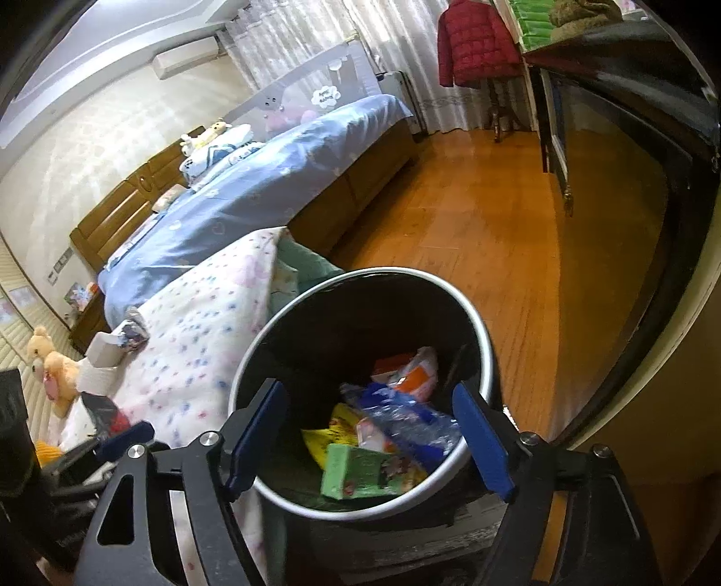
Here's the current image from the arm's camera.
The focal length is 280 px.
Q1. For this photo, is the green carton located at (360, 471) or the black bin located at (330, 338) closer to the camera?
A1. green carton

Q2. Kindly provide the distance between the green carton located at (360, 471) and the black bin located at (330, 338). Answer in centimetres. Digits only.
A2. 12.9

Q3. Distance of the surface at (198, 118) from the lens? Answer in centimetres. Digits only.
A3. 183.9

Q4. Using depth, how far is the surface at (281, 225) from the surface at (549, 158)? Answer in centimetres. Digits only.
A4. 96.3

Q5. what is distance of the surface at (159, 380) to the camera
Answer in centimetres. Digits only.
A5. 22.7

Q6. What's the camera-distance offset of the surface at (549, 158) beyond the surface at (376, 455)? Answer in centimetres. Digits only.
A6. 51.2

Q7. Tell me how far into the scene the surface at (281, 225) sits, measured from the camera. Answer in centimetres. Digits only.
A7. 80.7

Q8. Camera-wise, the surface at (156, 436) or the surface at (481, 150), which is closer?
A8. surface at (156, 436)

